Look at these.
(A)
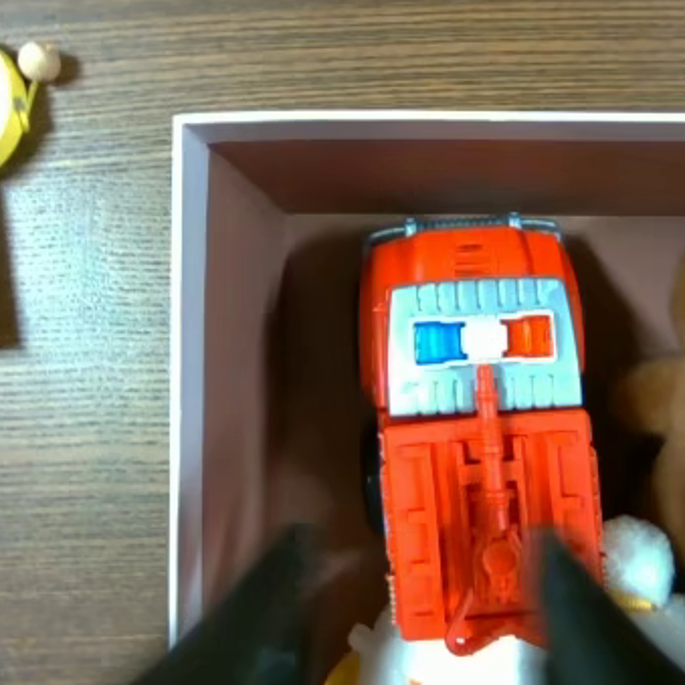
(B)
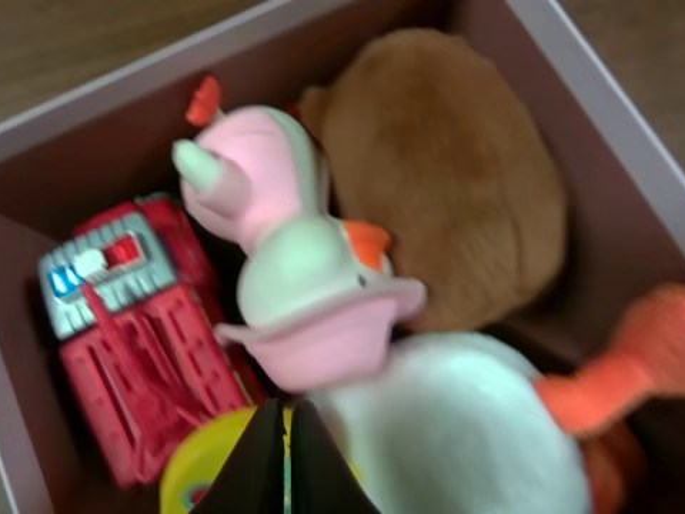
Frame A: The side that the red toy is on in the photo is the right.
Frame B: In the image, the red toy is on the left.
